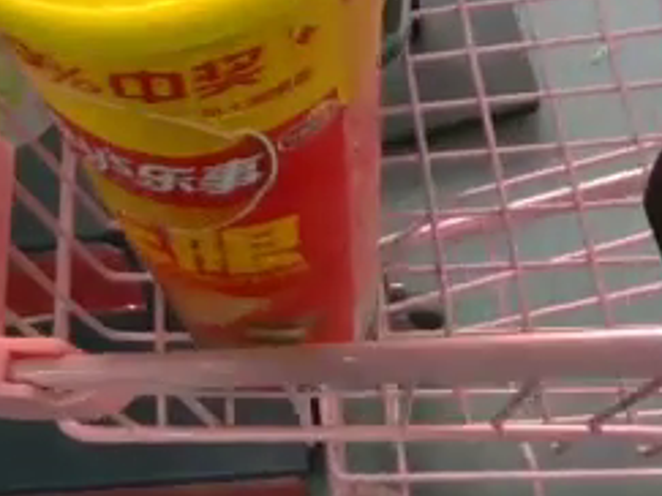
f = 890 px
Query: As seen in the photo, which lies farther from the camera: the spot at 281,205 or the red can at 178,72? Tell me briefly. (Use absent if it's out of view.)
Result: The spot at 281,205 lies farther out.
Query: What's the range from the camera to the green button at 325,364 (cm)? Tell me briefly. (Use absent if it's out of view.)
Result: absent
Query: If you measured straight from the spot at 246,126 to the spot at 197,494 with a ruler, what would you get (cm)? Tell me briefly.
Result: roughly 70.8 centimeters
